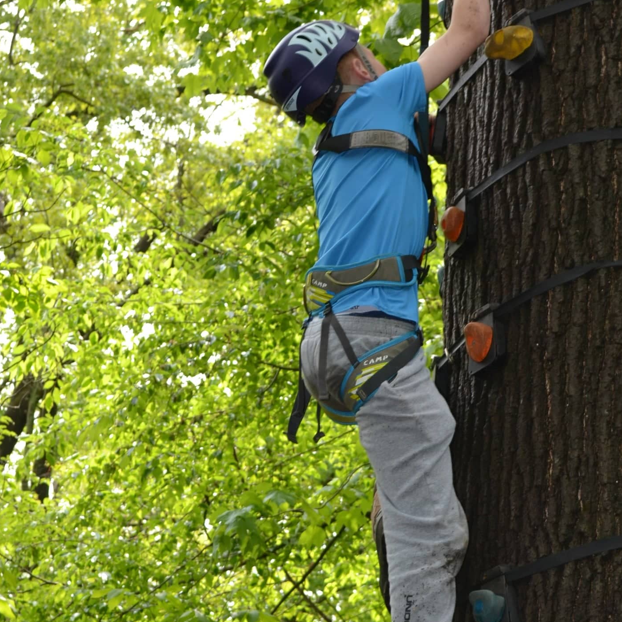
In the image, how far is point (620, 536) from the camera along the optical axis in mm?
4507

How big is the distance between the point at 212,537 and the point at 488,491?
206 inches

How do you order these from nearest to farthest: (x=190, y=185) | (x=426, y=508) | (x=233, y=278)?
(x=426, y=508) → (x=233, y=278) → (x=190, y=185)

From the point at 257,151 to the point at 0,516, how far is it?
10.8 meters

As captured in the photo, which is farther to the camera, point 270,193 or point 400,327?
point 270,193

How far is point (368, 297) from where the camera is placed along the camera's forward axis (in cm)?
557

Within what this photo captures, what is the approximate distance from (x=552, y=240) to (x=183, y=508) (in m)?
11.8

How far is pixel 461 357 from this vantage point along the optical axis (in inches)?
220

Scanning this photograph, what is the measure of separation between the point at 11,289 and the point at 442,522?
991 cm

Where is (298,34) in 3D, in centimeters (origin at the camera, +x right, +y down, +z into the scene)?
(-4, -78, 619)

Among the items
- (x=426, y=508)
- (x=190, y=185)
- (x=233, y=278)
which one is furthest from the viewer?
(x=190, y=185)

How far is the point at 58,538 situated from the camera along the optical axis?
18360mm

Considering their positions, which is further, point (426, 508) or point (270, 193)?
point (270, 193)

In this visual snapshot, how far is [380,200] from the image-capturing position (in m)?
5.70

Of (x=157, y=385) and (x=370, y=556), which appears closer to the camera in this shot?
(x=157, y=385)

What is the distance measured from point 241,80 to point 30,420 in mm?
25048

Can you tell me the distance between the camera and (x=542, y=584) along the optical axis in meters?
4.65

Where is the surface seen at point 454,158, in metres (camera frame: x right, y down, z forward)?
(0.40, -0.42, 6.06)

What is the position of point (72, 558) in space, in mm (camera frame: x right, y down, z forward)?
(-1809, 1883, 16673)

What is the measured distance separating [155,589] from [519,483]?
9200mm

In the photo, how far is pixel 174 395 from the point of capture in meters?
15.1

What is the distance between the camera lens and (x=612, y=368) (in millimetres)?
4754

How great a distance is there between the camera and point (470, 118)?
593cm
